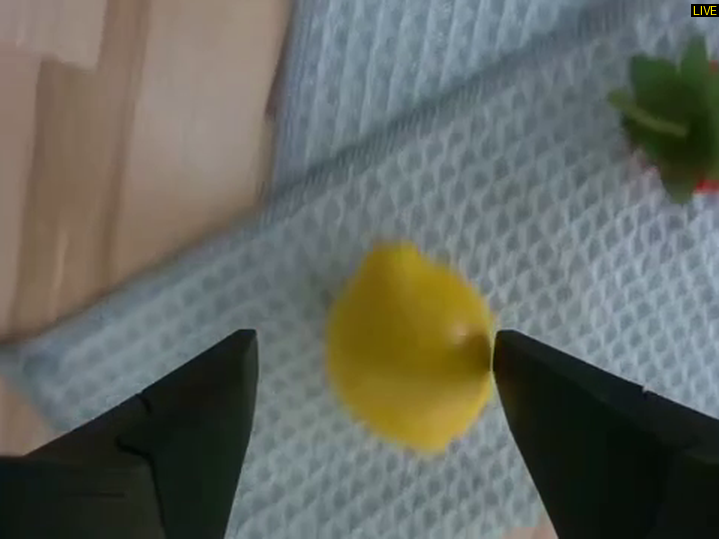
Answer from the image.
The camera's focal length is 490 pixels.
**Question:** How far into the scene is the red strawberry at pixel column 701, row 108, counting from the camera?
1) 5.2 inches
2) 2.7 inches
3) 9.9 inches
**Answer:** 1

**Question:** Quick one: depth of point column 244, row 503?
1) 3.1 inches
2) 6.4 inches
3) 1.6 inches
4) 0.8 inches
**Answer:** 2

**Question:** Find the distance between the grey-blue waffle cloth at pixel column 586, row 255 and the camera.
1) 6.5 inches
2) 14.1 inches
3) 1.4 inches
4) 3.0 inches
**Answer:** 1

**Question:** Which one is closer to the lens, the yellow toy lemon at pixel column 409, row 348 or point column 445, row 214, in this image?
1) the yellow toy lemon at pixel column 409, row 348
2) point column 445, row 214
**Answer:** 1

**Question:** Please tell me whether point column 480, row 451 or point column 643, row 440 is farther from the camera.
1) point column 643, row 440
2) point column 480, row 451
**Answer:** 2

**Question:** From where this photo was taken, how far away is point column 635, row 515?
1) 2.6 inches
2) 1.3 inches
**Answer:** 1

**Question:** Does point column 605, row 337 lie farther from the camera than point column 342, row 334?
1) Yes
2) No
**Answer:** 1

